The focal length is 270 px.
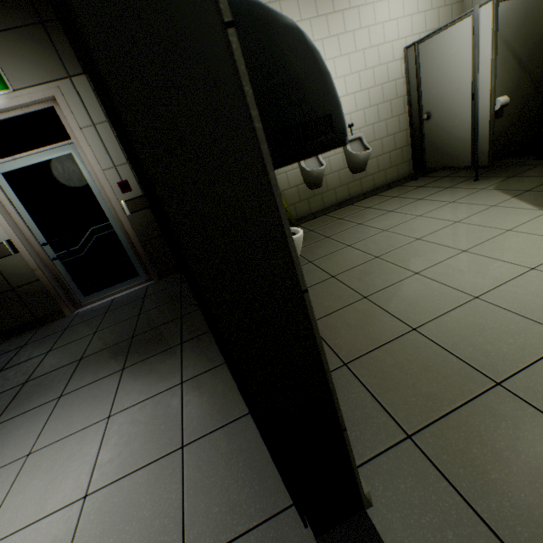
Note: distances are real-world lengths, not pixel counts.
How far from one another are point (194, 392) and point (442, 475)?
4.50 feet

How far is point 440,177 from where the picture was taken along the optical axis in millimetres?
4504

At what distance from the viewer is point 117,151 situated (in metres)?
3.43

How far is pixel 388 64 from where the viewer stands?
411 cm

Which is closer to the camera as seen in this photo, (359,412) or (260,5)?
(260,5)

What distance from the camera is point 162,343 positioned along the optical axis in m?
2.44

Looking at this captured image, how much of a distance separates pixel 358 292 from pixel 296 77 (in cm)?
192

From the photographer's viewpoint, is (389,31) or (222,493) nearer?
(222,493)

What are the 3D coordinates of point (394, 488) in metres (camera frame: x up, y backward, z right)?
(-0.82, -1.02, 0.46)

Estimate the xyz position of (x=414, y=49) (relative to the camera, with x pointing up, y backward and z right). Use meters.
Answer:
(3.20, -3.92, 2.07)

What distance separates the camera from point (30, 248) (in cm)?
351

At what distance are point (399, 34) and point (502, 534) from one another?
550cm

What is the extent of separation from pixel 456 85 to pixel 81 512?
214 inches

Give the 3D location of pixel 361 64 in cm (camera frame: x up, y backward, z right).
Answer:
(305, -400, 132)

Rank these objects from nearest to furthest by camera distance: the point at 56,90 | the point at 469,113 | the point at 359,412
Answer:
the point at 359,412 → the point at 56,90 → the point at 469,113

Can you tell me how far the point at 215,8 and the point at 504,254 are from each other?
257 centimetres

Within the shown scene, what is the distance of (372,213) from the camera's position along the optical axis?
391 centimetres

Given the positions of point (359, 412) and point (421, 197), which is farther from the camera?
point (421, 197)

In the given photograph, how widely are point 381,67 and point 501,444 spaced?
4897 millimetres

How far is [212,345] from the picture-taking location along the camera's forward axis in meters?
2.18

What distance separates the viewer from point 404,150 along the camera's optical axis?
466 centimetres

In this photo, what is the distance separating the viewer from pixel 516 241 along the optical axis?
2.22 m

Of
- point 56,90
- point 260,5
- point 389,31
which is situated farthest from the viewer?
point 389,31
